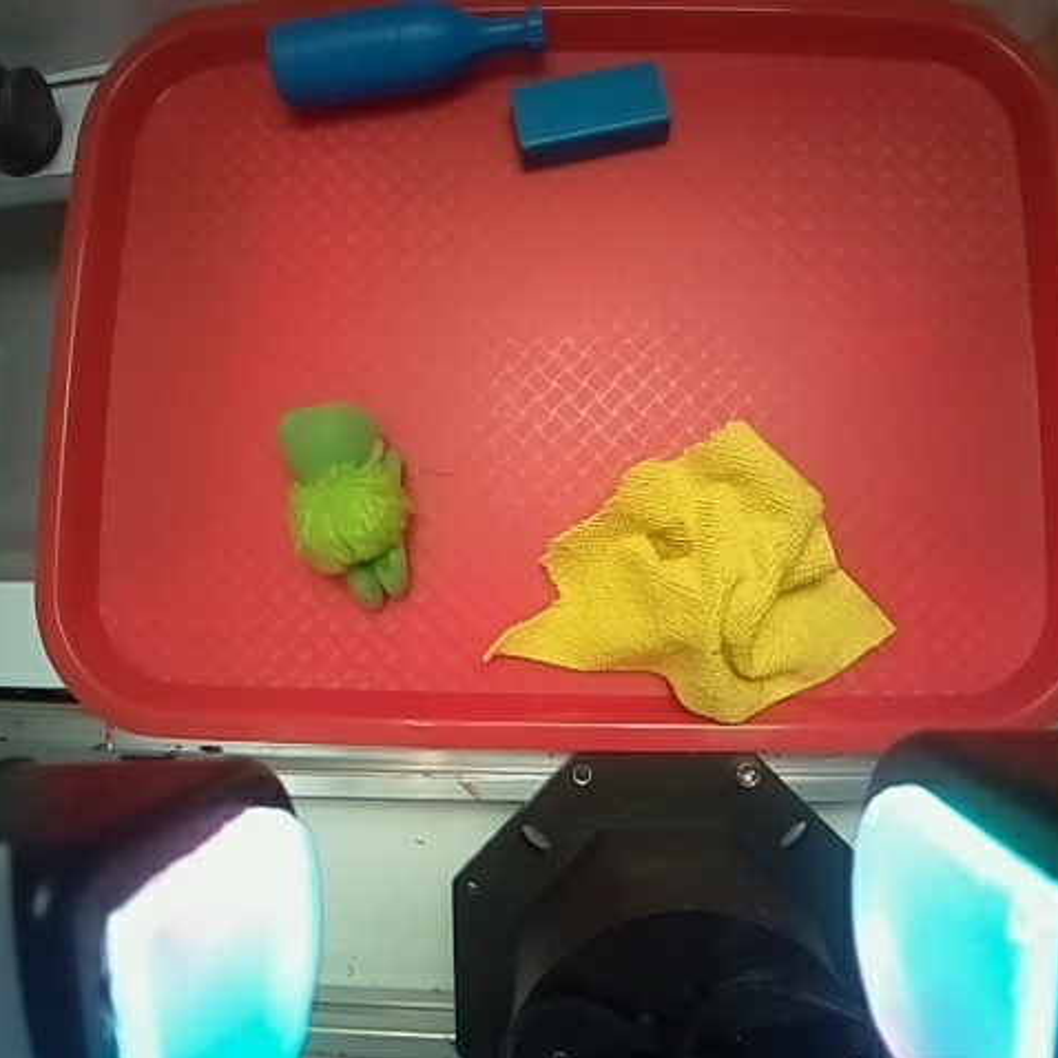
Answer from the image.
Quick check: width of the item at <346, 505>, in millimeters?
45 mm wide.
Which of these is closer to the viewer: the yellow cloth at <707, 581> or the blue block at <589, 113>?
the yellow cloth
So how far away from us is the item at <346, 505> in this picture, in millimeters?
It's about 267 mm away.
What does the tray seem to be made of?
The tray seems to be made of plastic.
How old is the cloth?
I can't tell the cloth's age from a photo.
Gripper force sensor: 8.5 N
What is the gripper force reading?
8.5 N
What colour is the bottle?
The bottle is blue.
